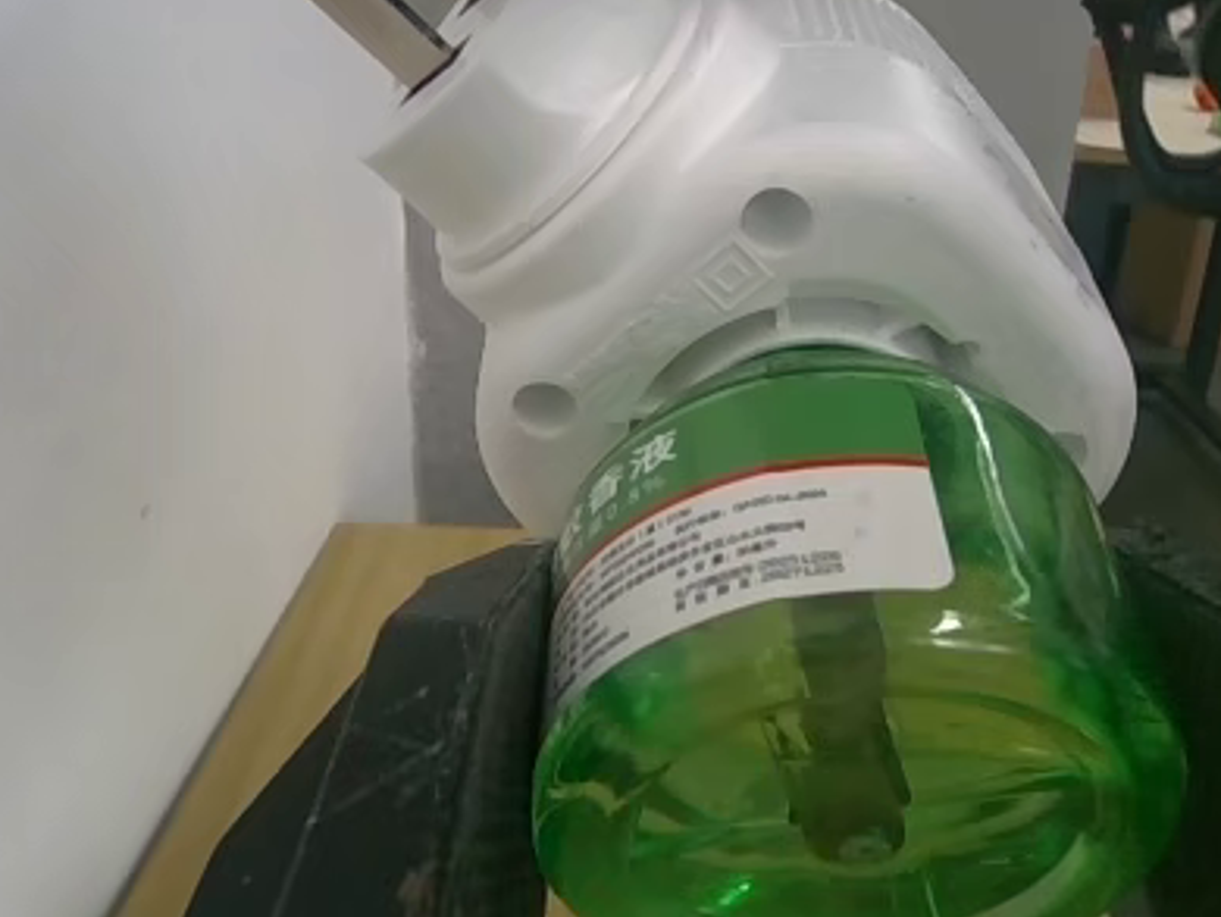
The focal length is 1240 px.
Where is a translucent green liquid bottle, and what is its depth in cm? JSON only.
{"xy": [774, 568], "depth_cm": 7.0}
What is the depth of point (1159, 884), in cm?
8.1
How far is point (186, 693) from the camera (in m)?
0.39
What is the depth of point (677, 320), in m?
0.10
